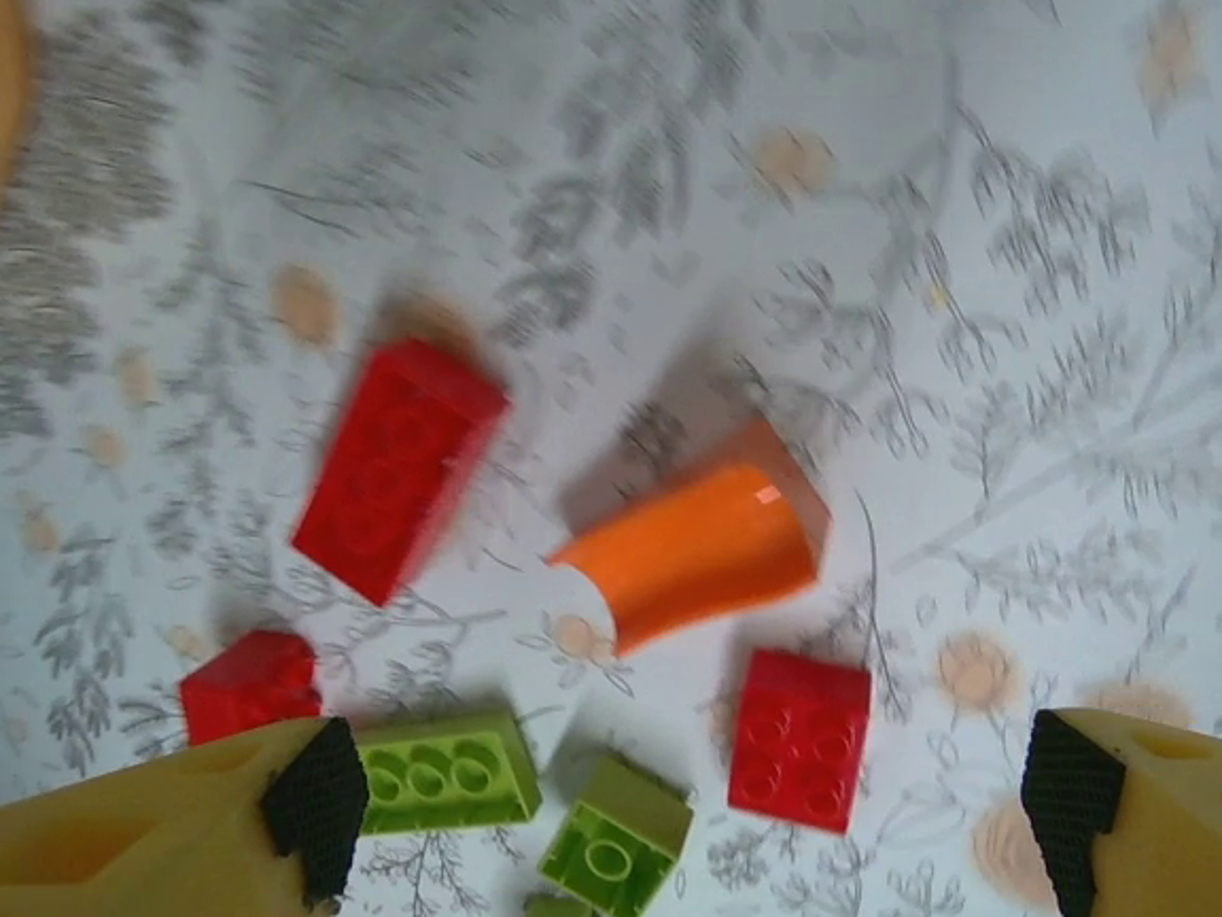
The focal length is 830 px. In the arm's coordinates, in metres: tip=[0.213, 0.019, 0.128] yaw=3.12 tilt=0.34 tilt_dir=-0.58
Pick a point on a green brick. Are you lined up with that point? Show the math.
Green brick: at (455, 773)
Spot straight below the gripper: (824, 459)
Error right in the image ≈ -0.103 m
Error up in the image ≈ -0.099 m
Image right, in the arm's axes = (cos(yaw), sin(yaw)) = (cos(3.12), sin(3.12)) = (-1.000, 0.022)
Image up, in the arm's axes = (-sin(yaw), cos(yaw)) = (-0.022, -1.000)
Move = error right * image right + error up * image up = -0.103 * (-1.000, 0.022) + (-0.099) * (-0.022, -1.000) = (0.105, 0.097) m
Goal = tip + move = (0.213, 0.019) + (0.105, 0.097) = (0.318, 0.116) m
Length of the move = sqrt(0.105^2 + 0.097^2) = 0.143 m
Lined up (within 0.02 m)? 0.143 >= 0.02, so no
